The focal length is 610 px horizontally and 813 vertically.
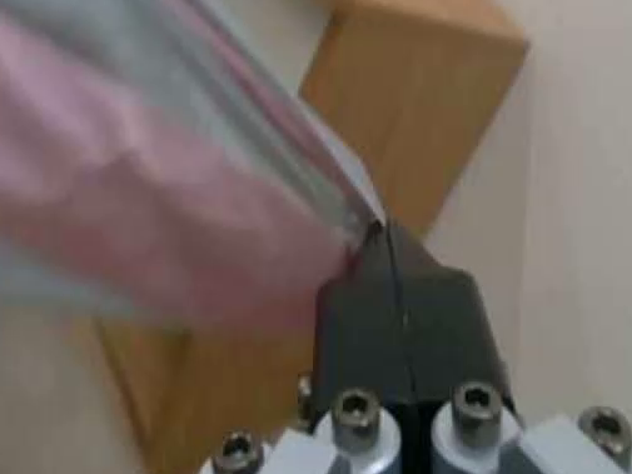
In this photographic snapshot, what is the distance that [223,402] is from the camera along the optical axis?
2.059 ft

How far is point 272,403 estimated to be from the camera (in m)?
0.721

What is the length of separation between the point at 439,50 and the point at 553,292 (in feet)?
0.870

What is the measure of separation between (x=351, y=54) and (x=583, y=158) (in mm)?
318

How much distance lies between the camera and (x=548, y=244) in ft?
2.131

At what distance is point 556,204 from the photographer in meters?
0.641

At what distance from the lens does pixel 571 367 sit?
2.126 ft

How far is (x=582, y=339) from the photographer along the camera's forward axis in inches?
25.10

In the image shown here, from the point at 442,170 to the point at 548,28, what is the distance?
15.9 centimetres

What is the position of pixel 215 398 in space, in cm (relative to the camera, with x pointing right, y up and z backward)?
(-9.8, -11.9, -61.4)

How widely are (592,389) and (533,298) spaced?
92mm

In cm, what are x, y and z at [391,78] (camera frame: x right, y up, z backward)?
(6.0, 9.5, -48.2)

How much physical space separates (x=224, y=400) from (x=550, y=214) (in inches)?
14.70

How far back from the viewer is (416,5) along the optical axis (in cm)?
46.4

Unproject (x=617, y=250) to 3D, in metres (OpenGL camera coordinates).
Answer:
(0.306, -0.011, -0.605)

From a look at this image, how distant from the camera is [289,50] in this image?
42.9 cm

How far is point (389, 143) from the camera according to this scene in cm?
54.6
